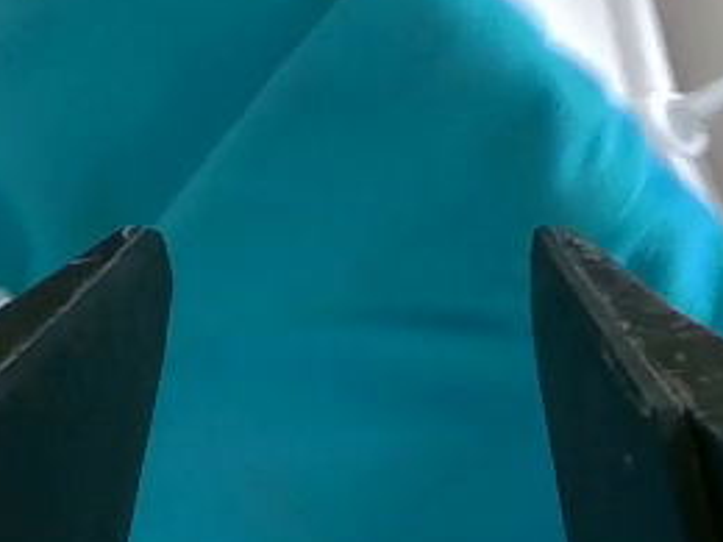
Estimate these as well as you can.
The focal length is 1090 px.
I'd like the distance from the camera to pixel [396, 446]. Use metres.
Approx. 0.196 m.
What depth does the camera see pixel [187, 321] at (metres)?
Approx. 0.193 m.
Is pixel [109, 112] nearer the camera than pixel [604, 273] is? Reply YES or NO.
NO.
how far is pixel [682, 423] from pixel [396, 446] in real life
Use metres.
Approx. 0.118 m.
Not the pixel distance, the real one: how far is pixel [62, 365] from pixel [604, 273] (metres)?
Approx. 0.058 m.
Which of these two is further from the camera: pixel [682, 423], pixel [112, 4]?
Pixel [112, 4].
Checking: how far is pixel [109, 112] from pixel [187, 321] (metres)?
Approx. 0.039 m.
